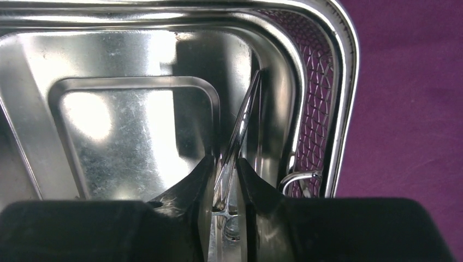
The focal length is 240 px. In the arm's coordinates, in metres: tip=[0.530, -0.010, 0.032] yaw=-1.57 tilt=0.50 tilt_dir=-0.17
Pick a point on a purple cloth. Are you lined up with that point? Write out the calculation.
Purple cloth: at (404, 154)
Going straight down, the gripper lands at: (223, 160)
Gap right in the picture ≈ 0.135 m
Gap up in the picture ≈ -0.006 m, ignoring height (the point only appears above the landing spot because of the viewpoint)
Picture right, in the arm's axes = (cos(yaw), sin(yaw)) = (cos(-1.57), sin(-1.57)) = (0.001, -1.000)
Picture up, in the arm's axes = (-sin(yaw), cos(yaw)) = (1.000, 0.001)
Move = gap right × picture right + gap up × picture up = 0.135 × (0.001, -1.000) + (-0.006) × (1.000, 0.001) = (-0.006, -0.135) m
New position = tip + move = (0.530, -0.010) + (-0.006, -0.135) = (0.524, -0.145) m
Distance to move = √((-0.006)² + (-0.135)²) = 0.135 m
Lined up (within 0.02 m)? 0.135 ≥ 0.02, so no
